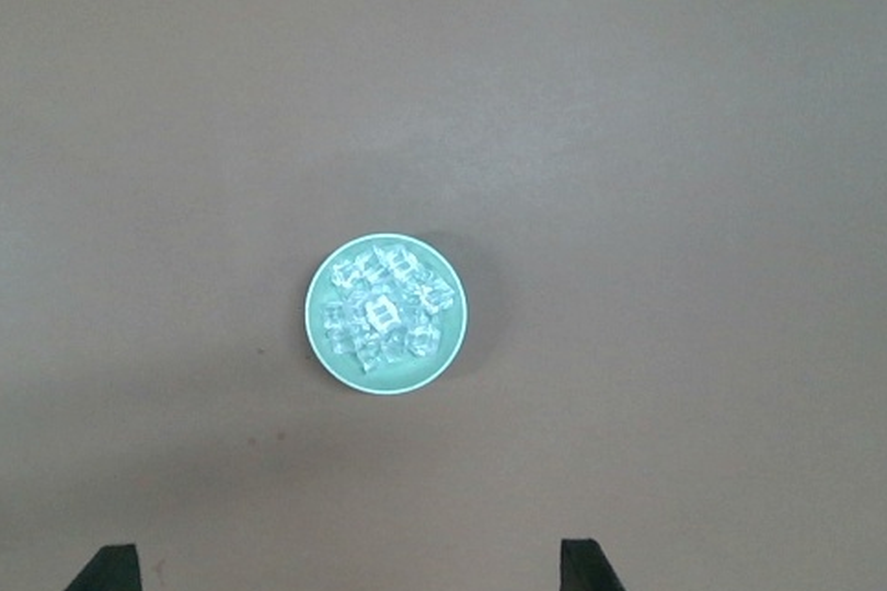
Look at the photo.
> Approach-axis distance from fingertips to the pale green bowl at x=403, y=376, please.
I'd say 0.441 m.
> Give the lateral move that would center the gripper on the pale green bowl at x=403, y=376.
It's 0.020 m right.
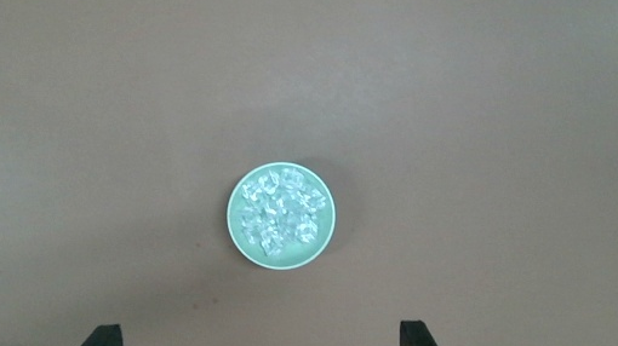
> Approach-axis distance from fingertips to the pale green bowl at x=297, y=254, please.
I'd say 0.426 m.
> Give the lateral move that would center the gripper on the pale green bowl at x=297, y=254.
It's 0.020 m right.
